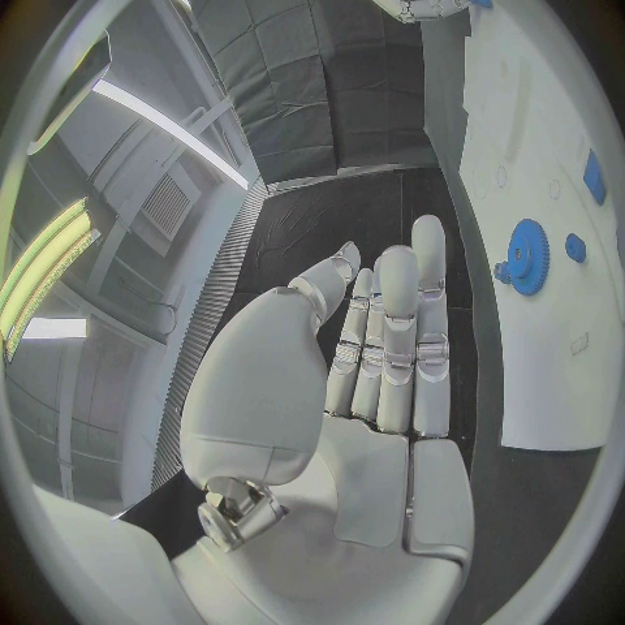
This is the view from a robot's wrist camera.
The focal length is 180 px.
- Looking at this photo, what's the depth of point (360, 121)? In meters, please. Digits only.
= 0.807
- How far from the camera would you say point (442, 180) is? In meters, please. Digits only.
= 0.770
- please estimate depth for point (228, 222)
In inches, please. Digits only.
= 62.6
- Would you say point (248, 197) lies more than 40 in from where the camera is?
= Yes.
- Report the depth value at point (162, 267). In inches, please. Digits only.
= 54.7
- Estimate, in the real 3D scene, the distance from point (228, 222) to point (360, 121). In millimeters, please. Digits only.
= 1405
